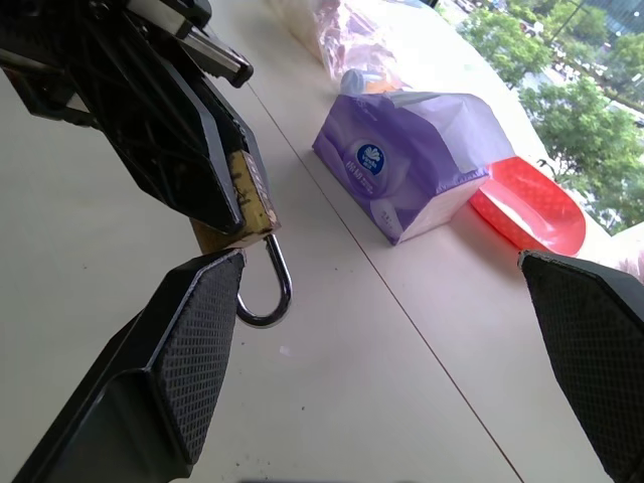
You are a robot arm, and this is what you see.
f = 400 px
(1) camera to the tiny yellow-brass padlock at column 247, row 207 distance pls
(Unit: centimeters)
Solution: ~10.8 cm
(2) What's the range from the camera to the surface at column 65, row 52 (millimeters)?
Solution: ~104 mm
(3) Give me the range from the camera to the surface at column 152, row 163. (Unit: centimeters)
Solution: ~10.1 cm
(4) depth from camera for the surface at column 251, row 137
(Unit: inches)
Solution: ~4.8 in
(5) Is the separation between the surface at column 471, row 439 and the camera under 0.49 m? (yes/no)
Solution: Yes
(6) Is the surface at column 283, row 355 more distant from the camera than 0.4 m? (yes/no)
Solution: No
